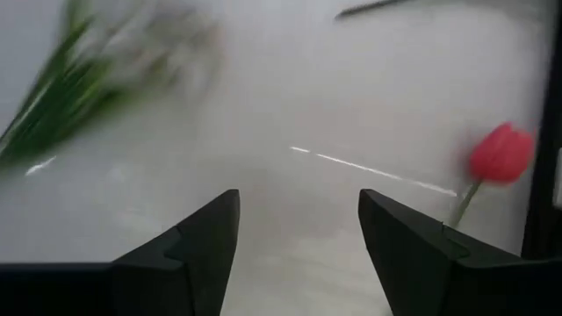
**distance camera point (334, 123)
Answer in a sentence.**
From the viewpoint of this photo, point (334, 123) is 23.4 cm away.

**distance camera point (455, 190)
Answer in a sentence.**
From the viewpoint of this photo, point (455, 190) is 23.4 cm away.

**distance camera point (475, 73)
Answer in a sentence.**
From the viewpoint of this photo, point (475, 73) is 24.6 cm away.

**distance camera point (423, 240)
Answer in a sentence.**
From the viewpoint of this photo, point (423, 240) is 6.8 cm away.

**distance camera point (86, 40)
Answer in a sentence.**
From the viewpoint of this photo, point (86, 40) is 22.8 cm away.

